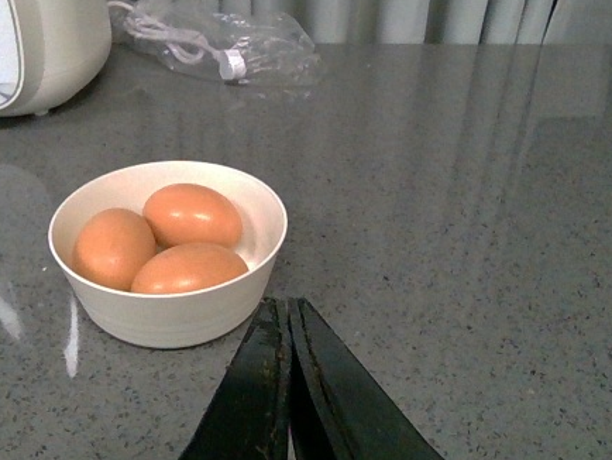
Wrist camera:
Question: If the white bowl seen at (x=172, y=321) gets towed away from the middle of the image, which side goes last, left or right?
Answer: right

Question: Which way must the camera pan, right or left, for the egg seen at (x=193, y=265) to leave the frame without ever passing the middle?
Answer: right

Question: If the white bowl seen at (x=172, y=321) were pushed a little toward the left edge of the frame, would it get farther from the centre?
Answer: yes

Question: If I flick the egg seen at (x=193, y=265) sideways toward whichever left-or-right border of the image is closest, does it go right or left?
Answer: left

